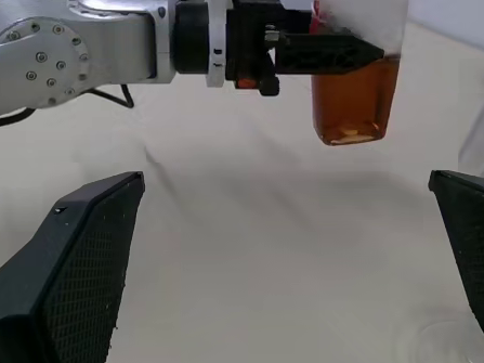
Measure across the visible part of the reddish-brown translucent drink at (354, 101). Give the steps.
Physical size ≈ 5.4 cm
Edges: (312, 105), (392, 98)
Size in the image = √((392 - 312)² + (105 - 98)²) = 80 px
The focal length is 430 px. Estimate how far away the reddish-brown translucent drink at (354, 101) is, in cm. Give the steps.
Distance from the camera = focal length · physical size / size in the image = 430 · 5.4 / 80 = 29.0 cm
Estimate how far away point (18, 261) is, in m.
0.06
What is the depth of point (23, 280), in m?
0.06
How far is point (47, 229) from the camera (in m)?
0.07
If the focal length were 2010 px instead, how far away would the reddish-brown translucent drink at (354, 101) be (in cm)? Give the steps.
Distance from the camera = focal length · physical size / size in the image = 2010 · 5.4 / 80 = 135.7 cm
